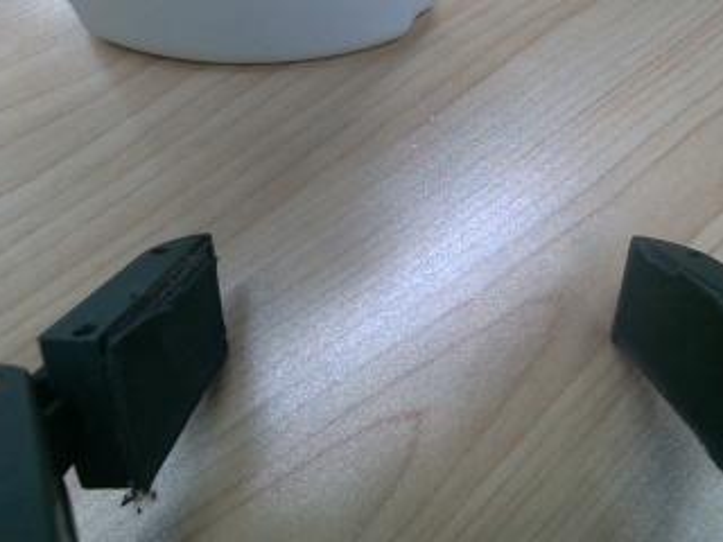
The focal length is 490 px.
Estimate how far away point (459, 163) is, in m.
0.121
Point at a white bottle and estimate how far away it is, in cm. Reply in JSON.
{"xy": [211, 30], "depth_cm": 12.3}
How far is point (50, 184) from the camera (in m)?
0.116
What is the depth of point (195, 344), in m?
0.081
